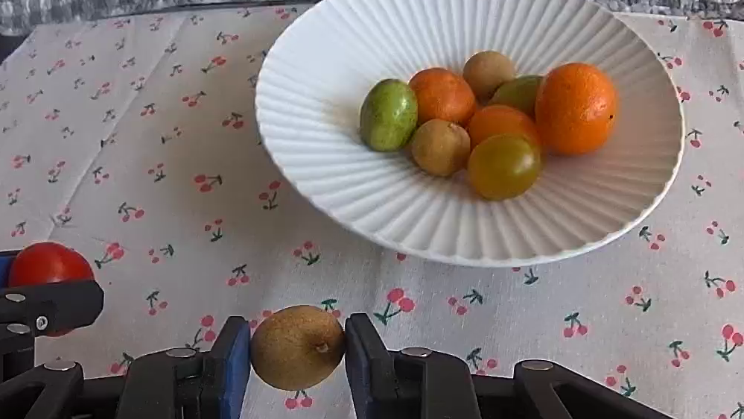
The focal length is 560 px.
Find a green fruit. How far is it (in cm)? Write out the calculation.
Pixel: (390, 108)
Edge pixels: (388, 79), (388, 150)
Span in pixels = 150 - 79 = 71 px
Real span ~ 3.4 cm
Depth = focal length * real span / span in pixels = 560 * 3.4 / 71 = 26.8 cm
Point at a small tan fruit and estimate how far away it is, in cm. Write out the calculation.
Pixel: (299, 344)
Edge pixels: (275, 313), (318, 381)
Span in pixels = sqrt((318 - 275)**2 + (381 - 313)**2) = 80 px
Real span ~ 2.0 cm
Depth = focal length * real span / span in pixels = 560 * 2.0 / 80 = 14.0 cm
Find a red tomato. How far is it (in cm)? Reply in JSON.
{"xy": [42, 263], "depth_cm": 20.3}
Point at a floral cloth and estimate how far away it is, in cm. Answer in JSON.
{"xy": [742, 313], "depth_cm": 18.9}
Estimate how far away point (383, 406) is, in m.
0.095
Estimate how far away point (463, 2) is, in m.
0.321
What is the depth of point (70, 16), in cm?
48.5
